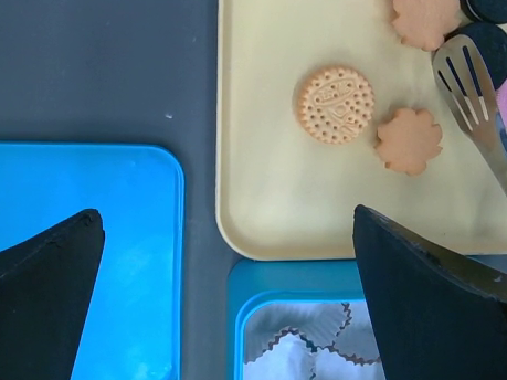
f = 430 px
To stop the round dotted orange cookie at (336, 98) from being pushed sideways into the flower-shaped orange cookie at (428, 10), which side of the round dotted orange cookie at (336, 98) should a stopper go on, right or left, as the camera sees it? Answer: Right
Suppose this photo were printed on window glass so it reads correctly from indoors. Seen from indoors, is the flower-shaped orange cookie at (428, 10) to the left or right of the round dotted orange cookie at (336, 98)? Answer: Right
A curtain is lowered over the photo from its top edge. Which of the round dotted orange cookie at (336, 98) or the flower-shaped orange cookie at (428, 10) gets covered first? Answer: The flower-shaped orange cookie
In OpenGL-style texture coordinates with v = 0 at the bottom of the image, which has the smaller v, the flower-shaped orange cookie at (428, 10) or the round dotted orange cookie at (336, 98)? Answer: The round dotted orange cookie
